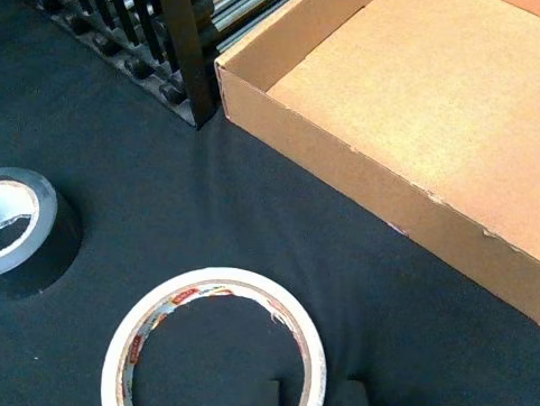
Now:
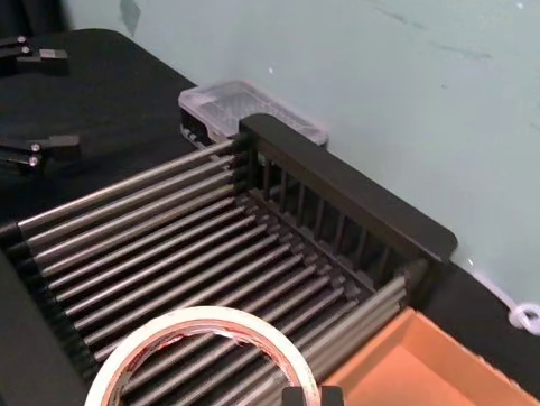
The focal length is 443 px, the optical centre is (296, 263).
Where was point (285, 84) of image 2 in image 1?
out of view
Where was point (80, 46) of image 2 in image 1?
out of view
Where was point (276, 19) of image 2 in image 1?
out of view
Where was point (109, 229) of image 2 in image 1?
out of view
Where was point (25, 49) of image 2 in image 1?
out of view
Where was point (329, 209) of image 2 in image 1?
out of view
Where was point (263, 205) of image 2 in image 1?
out of view
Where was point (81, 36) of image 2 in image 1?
out of view
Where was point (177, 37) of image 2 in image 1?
out of view
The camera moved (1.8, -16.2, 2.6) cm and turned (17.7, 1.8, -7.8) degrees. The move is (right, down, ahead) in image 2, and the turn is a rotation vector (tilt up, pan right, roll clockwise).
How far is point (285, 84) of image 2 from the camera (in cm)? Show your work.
In image 1: out of view, so can't triangulate
Depth ≈ 47.7 cm
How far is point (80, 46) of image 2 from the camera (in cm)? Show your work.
In image 1: out of view, so can't triangulate
Depth ≈ 69.0 cm
